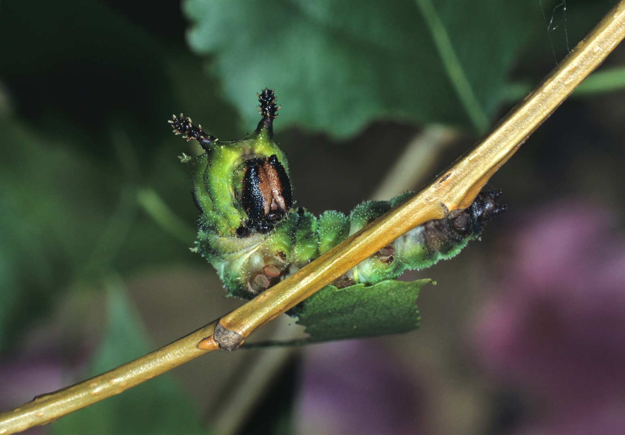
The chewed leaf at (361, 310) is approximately 0.005 m in width.
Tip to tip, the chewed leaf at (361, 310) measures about 0.013 m.
